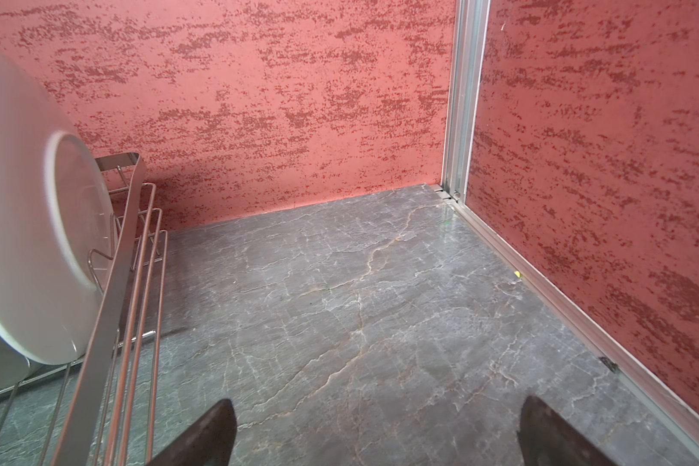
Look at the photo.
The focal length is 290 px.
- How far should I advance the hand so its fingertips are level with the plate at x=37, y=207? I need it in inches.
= 3.8
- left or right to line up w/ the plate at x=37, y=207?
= left
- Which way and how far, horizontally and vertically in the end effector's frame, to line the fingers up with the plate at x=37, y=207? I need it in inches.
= left 7.4; up 1.4
